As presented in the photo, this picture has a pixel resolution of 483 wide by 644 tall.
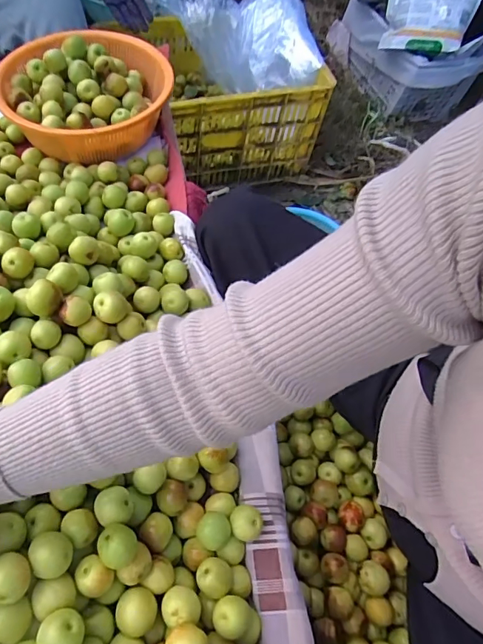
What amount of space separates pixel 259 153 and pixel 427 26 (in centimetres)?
67.1

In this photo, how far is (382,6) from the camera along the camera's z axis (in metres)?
1.45

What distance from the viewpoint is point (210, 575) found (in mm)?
400

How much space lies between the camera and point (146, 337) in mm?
304

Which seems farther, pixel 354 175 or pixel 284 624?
pixel 354 175

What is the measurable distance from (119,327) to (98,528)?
19.8 cm

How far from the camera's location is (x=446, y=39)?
1333mm

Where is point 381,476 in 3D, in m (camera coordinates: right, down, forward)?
(0.134, 0.152, 0.477)

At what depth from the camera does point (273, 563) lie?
0.44 meters

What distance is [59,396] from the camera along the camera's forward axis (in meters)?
0.29

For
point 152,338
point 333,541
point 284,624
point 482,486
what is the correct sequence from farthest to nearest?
1. point 333,541
2. point 284,624
3. point 152,338
4. point 482,486

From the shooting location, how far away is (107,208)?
616mm

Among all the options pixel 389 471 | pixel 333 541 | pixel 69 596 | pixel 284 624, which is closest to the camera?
pixel 69 596

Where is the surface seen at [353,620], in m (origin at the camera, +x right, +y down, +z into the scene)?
(0.127, 0.357, 0.579)

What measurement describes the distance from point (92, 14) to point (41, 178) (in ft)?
3.27

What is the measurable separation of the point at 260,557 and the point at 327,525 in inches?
7.66

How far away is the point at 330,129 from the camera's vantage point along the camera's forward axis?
1345 mm

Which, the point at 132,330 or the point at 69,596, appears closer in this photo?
the point at 69,596

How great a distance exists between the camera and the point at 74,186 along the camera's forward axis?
1.928 feet

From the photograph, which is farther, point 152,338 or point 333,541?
point 333,541

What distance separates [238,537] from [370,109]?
4.707ft

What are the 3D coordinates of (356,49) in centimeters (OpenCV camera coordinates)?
(37.4, -93.0, 152.7)

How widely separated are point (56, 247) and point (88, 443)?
11.73 inches
